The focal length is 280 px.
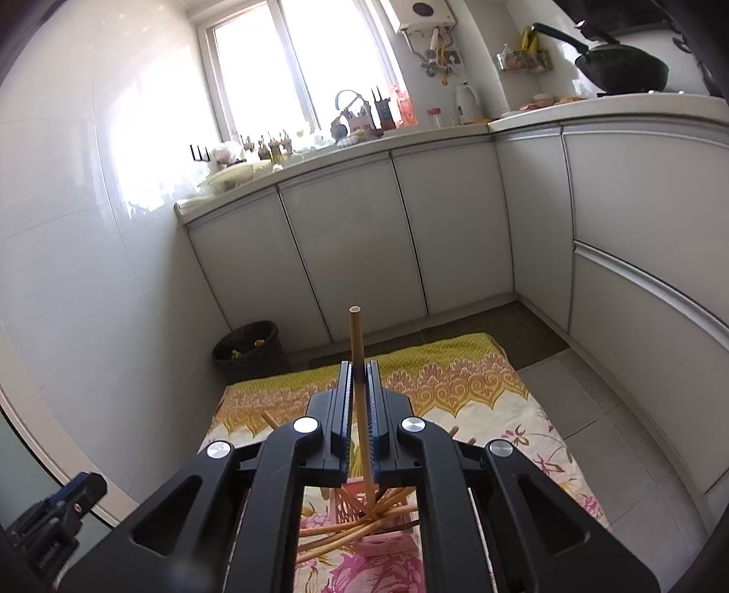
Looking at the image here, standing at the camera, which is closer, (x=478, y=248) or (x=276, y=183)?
(x=276, y=183)

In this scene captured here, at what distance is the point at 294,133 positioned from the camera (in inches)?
52.53

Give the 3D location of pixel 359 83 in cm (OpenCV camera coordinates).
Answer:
(-0.2, -125.2, 126.0)

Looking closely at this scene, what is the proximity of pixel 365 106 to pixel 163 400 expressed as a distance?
153.1 centimetres

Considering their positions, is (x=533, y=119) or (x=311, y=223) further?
(x=311, y=223)

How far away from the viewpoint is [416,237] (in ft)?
3.229

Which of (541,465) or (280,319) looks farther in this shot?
(280,319)

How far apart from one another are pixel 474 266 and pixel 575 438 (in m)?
0.738

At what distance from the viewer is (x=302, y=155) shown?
135.0 cm

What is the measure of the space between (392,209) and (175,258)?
78.4 centimetres

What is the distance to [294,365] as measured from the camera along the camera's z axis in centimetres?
118.2

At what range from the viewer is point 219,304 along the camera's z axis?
41.27 inches

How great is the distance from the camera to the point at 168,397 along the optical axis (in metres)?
0.629

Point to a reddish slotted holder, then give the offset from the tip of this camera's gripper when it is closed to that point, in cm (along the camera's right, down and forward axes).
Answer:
[352,504], offset (-0.8, 16.3, 9.5)

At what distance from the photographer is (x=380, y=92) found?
124.5cm

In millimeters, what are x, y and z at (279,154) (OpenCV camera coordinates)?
(-437, -801, 1343)

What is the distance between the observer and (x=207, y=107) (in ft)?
3.866

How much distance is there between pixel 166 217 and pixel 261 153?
738 millimetres
